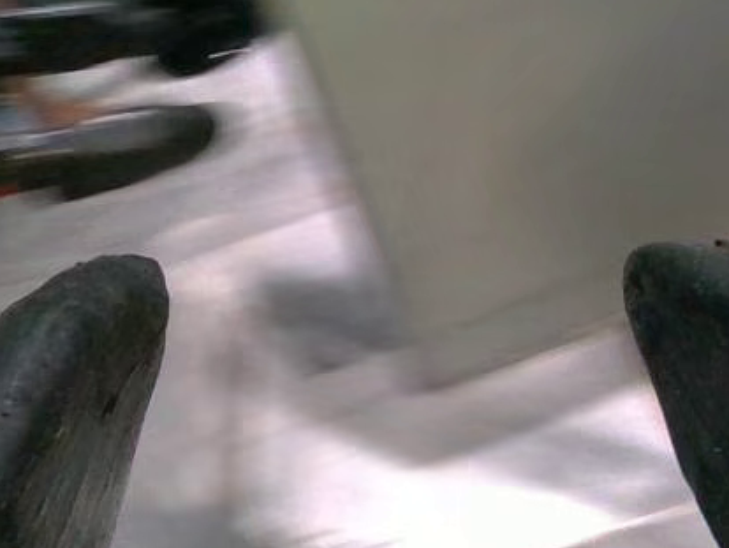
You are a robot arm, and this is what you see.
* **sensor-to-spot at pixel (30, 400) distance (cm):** 6.4
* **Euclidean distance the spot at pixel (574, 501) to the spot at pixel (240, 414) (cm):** 44.7
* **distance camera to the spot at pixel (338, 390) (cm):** 97.8
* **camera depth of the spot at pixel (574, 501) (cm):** 82.5
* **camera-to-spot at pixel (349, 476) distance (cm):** 90.0
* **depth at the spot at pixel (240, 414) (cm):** 99.2
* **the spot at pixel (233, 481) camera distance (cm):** 93.4
